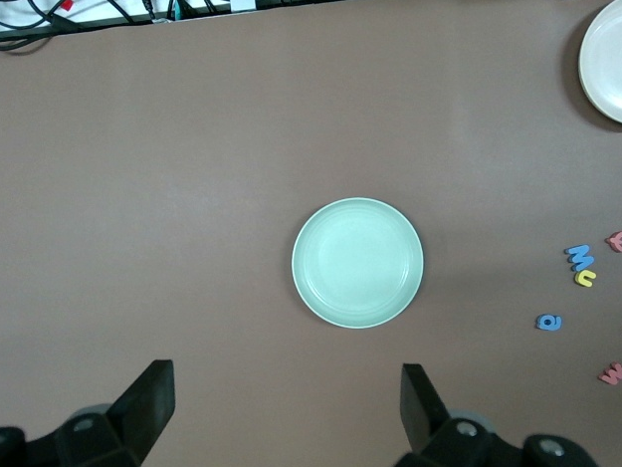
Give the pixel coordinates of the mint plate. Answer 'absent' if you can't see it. column 358, row 263
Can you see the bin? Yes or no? no
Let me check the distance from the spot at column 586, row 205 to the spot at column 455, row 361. 322 mm
